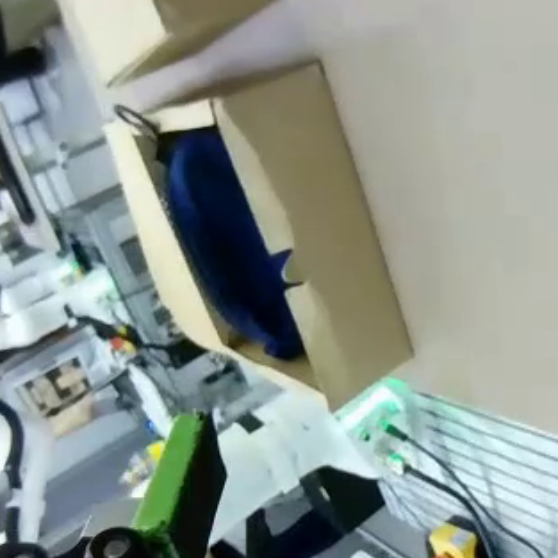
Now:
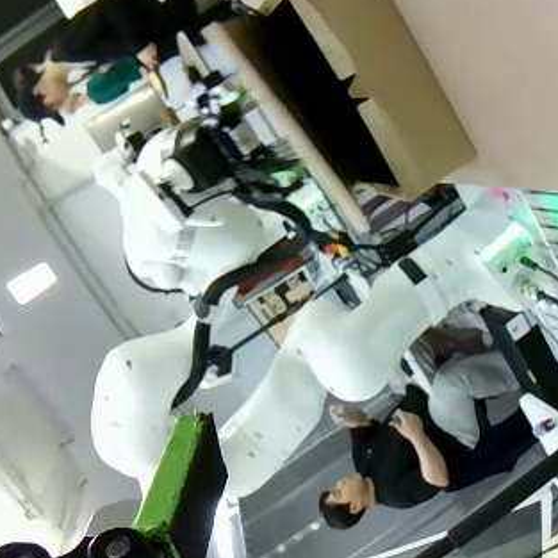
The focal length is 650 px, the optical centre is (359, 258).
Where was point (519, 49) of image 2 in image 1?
out of view
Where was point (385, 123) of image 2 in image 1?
[320, 319]
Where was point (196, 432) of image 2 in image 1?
on the gripper
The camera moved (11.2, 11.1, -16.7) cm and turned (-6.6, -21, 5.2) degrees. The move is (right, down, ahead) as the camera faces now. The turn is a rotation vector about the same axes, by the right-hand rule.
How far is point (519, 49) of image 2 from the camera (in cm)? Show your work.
In image 1: out of view, so can't triangulate
Estimated depth ≈ 44.2 cm
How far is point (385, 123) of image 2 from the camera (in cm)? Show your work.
In image 1: (320, 319)
Lens distortion: small
With the camera's turn undone = (320, 319) rotated by (6.6, 21, -5.2) degrees = (567, 236)
Parallax in x = 567 - 385 = 182 px
Pixels from centre = 567 - 359 = 208 px
Depth = (focal length · move right - pixels from centre · move ahead) / parallax = (650 · 11.2 - 208 · (-16.7)) / 182 = (7280 - (-3473.6)) / 182 = 10753.6 / 182 = 59.1 cm
